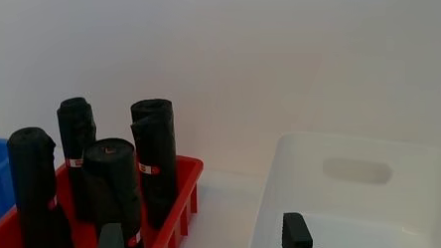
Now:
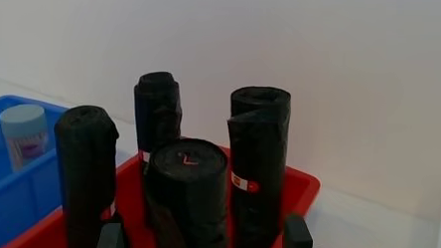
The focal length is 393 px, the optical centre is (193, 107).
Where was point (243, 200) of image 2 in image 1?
[149, 181]
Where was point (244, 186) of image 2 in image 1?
[149, 171]
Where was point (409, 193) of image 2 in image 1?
[267, 162]
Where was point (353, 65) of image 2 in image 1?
[216, 76]
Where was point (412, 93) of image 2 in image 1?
[257, 91]
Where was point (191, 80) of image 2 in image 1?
[97, 101]
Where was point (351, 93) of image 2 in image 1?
[218, 96]
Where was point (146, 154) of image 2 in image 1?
[71, 161]
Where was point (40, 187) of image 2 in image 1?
out of view
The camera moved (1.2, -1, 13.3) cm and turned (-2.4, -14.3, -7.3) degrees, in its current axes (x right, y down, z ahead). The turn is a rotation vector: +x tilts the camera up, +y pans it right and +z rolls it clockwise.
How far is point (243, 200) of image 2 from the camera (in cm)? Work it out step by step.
In image 1: (149, 181)
Lens distortion: small
Without the rotation = (149, 181) rotated by (2.4, 14.3, 7.3) degrees = (239, 164)
Disparity in y = 164 − 200 = -36 px
Pixels from centre = 164 − 107 = 57 px
Depth = (focal length × move down − pixels from centre × move ahead) ÷ disparity = (393 × (-1) − 57 × 13.3) ÷ (-36) = (-393 − 758.1) ÷ (-36) = -1151.1 ÷ (-36) = 32.0 cm
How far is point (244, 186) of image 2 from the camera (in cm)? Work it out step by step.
In image 1: (149, 171)
Lens distortion: small
Without the rotation = (149, 171) rotated by (2.4, 14.3, 7.3) degrees = (241, 154)
Disparity in y = 154 − 186 = -32 px
Pixels from centre = 154 − 107 = 47 px
Depth = (focal length × move down − pixels from centre × move ahead) ÷ disparity = (393 × (-1) − 47 × 13.3) ÷ (-32) = (-393 − 625.1) ÷ (-32) = -1018.1 ÷ (-32) = 31.8 cm
